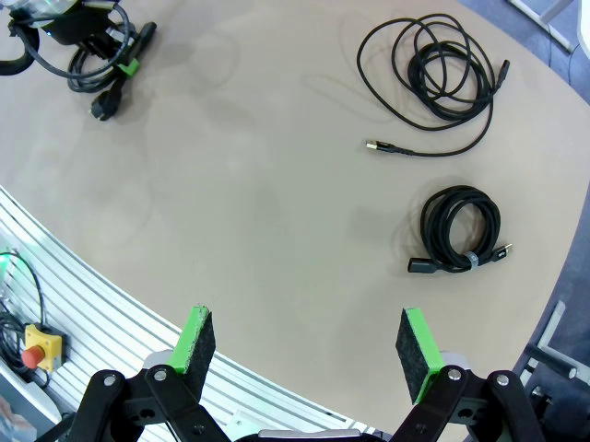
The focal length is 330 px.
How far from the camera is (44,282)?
1.779 feet

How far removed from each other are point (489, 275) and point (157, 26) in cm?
57.3

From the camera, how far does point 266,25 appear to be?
0.388 m

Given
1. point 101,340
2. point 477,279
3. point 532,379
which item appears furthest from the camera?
point 532,379

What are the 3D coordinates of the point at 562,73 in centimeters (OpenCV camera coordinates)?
(144.5, -84.3, 123.4)

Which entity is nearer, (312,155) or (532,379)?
(312,155)

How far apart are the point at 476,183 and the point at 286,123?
0.818 feet

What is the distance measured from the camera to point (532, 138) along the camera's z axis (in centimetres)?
37.6

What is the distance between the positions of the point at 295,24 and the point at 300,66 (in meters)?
0.069

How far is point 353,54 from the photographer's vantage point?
0.384 meters

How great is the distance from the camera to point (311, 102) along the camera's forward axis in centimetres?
38.5

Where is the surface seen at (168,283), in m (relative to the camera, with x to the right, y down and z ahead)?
(-0.157, 0.067, 0.387)

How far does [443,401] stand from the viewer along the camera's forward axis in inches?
2.94

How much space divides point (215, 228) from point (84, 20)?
27.9 cm

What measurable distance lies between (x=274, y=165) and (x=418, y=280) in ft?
0.722

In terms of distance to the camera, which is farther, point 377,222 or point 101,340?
point 101,340

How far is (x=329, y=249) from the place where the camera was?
38.2cm

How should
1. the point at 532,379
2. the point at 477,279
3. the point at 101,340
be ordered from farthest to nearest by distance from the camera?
the point at 532,379, the point at 101,340, the point at 477,279

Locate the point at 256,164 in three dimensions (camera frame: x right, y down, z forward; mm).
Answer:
(-46, -76, 386)

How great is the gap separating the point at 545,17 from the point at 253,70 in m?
1.942

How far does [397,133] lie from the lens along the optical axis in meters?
0.382

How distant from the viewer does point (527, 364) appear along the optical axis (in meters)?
1.180
